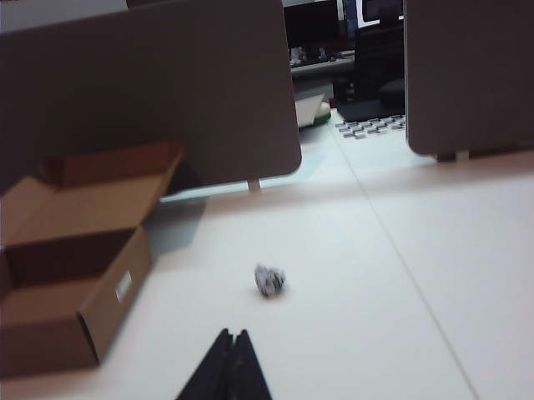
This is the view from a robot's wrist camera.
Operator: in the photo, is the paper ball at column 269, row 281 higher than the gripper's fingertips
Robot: Yes.
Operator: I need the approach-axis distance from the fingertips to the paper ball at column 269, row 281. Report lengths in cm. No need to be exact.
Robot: Roughly 25 cm ahead of the tips.
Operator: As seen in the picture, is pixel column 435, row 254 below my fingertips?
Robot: No.
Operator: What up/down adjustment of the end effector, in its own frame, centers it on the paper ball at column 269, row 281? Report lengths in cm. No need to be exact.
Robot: Move the gripper 22 cm down.
